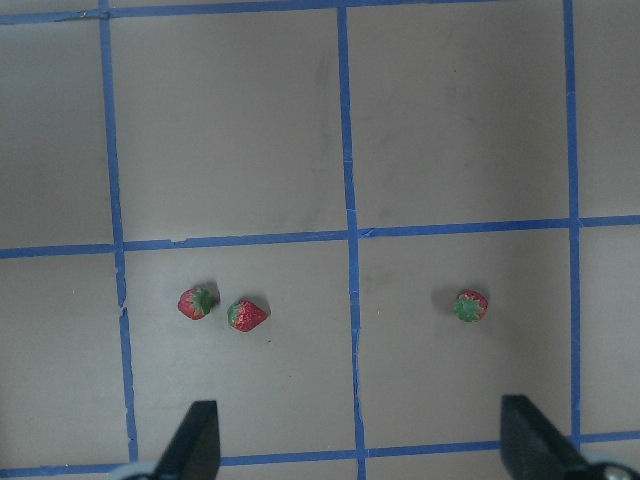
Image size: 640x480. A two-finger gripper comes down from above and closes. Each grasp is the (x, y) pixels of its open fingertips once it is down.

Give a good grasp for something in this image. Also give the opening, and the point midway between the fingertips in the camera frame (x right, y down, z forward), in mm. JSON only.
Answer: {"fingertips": [[232, 333], [261, 295]], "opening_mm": 50, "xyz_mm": [-77, 75, 482]}

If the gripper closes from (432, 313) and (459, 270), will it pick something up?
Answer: No

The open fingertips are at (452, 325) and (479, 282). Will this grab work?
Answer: Yes

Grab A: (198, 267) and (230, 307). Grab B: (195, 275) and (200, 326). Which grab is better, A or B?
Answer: B

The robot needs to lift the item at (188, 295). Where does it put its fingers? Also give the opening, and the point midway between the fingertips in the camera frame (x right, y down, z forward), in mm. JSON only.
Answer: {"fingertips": [[180, 282], [214, 321]], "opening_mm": 53, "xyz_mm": [-128, 62, 480]}

